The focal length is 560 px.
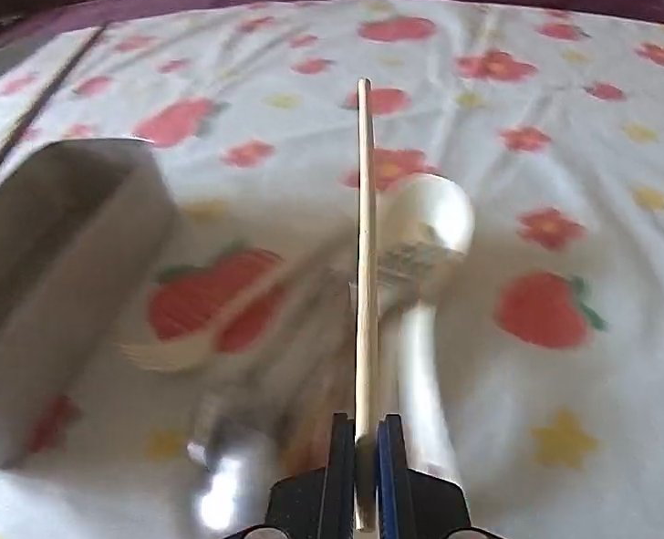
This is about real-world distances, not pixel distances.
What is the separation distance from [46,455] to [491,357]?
0.219 metres

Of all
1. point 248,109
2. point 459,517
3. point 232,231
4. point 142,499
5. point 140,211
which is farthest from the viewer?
point 248,109

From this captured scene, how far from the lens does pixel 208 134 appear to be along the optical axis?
43.5cm

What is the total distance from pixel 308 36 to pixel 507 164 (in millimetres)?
313

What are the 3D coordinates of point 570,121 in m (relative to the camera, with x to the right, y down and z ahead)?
(0.173, -0.110, 0.376)

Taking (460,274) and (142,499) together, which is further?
(460,274)

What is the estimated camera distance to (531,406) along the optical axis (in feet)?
0.730

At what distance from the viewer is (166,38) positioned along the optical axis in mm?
645

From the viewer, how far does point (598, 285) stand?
26.3cm

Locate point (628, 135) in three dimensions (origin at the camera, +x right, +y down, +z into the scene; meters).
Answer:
(0.211, -0.099, 0.356)

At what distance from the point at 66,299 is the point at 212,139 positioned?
0.204 m

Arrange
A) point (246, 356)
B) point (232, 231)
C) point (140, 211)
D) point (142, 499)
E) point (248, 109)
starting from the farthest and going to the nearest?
point (248, 109), point (232, 231), point (140, 211), point (246, 356), point (142, 499)

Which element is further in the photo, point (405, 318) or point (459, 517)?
point (405, 318)

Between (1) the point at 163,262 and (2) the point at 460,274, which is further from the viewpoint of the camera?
(1) the point at 163,262

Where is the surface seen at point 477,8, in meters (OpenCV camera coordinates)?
(0.160, -0.296, 0.571)

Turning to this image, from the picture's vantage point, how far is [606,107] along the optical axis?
1.267 ft

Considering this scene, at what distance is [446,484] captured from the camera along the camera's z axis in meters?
0.096

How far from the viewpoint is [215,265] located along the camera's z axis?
0.317 m

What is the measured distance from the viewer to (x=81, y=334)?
0.907 ft

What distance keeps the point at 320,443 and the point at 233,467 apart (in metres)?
0.038

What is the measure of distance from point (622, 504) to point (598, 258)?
0.139 meters

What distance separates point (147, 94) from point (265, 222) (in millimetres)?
276

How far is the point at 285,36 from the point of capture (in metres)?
0.570
